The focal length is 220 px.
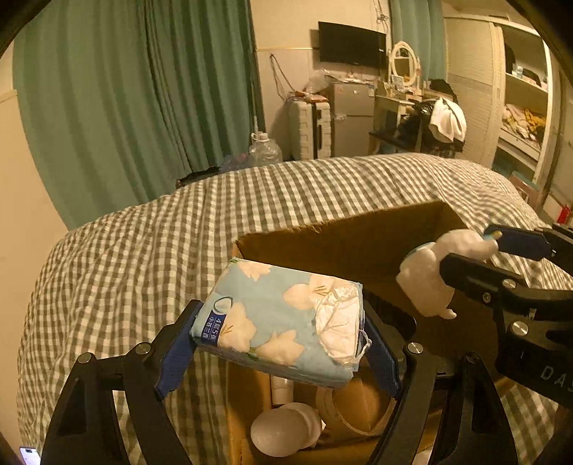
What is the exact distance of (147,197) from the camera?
125.1 cm

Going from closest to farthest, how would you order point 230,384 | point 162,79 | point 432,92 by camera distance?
point 230,384 < point 162,79 < point 432,92

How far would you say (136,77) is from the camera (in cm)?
105.6

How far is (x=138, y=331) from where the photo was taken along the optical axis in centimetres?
19.8

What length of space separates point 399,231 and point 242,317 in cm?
18.4

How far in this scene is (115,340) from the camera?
17.8cm

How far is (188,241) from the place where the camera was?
1.046ft

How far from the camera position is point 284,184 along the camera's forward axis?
1.356ft

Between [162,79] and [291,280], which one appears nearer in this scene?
[291,280]

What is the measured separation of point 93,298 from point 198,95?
2.018m

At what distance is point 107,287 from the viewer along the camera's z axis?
231 mm

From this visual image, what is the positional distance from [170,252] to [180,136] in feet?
6.348

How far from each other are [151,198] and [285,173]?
1256 millimetres

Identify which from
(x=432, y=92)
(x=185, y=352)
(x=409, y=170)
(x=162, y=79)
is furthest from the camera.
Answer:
(x=432, y=92)

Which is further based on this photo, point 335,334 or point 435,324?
point 435,324

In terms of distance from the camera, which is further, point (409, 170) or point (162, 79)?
point (162, 79)

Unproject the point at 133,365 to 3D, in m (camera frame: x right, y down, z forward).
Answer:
(-0.053, 0.046, 0.053)

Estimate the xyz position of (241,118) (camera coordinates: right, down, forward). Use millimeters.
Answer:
(-412, -1077, 1876)

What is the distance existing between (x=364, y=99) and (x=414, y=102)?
545mm

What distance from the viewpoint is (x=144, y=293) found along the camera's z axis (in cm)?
24.1

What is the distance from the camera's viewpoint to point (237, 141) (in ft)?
6.546

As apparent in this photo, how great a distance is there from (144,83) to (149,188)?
91.4 cm

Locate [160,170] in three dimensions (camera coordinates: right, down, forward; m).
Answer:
(-0.955, -0.481, 1.467)
